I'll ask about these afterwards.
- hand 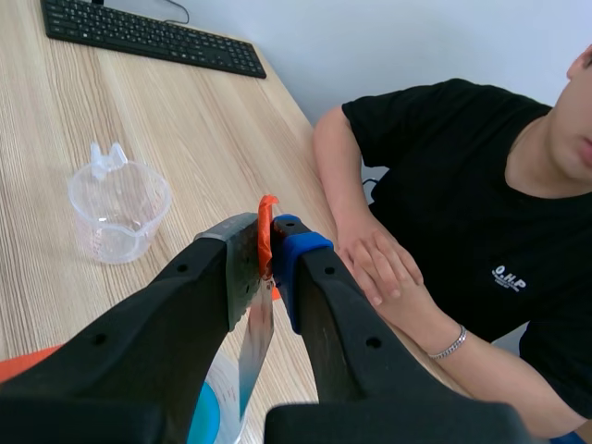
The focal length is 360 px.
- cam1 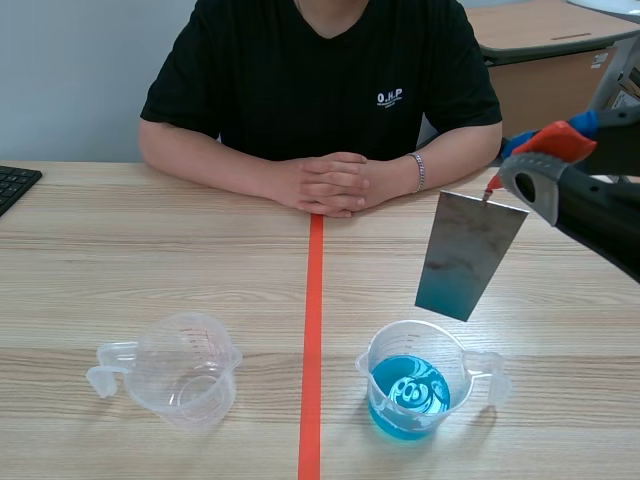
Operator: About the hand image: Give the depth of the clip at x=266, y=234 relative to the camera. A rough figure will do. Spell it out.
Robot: one hundred nineteen millimetres
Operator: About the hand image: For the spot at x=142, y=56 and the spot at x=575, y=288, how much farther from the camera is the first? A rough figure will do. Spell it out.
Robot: one hundred thirty-three millimetres
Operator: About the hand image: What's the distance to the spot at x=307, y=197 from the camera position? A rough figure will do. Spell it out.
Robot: six hundred thirty millimetres
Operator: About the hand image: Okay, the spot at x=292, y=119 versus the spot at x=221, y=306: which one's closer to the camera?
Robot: the spot at x=221, y=306
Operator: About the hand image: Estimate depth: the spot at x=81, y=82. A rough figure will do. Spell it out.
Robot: five hundred forty-six millimetres
